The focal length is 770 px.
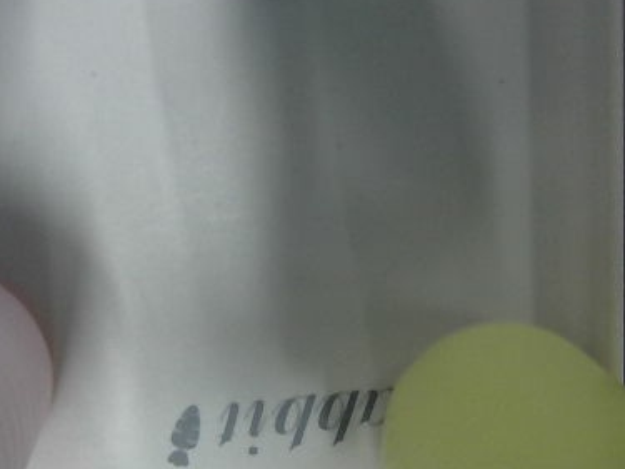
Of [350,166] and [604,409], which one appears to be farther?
[350,166]

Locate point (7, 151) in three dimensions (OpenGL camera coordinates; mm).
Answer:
(-73, 20, -185)

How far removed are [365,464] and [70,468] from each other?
78 mm

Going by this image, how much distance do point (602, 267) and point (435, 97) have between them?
6.1cm

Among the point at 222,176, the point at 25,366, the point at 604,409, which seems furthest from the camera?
the point at 222,176

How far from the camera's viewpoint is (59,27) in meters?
0.181

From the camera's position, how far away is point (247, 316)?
19.5cm

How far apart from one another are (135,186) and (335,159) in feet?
0.161

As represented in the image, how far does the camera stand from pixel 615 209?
19.5 cm

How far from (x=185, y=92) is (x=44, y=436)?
9.5cm

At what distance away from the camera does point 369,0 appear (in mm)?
186

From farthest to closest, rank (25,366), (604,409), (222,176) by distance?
1. (222,176)
2. (25,366)
3. (604,409)

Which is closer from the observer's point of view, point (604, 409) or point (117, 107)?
point (604, 409)

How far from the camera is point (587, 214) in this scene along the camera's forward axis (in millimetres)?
195

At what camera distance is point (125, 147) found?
18.7cm

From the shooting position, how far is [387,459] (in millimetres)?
165

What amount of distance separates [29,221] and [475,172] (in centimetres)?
11.0

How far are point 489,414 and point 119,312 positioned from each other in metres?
0.096

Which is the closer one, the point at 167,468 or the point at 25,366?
the point at 25,366

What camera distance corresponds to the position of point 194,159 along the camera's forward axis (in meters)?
0.189

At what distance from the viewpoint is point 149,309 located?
0.636 ft

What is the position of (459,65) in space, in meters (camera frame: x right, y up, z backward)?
(0.035, 0.040, -0.189)

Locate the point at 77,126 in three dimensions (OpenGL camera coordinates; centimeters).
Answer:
(-5.6, 2.6, -18.5)
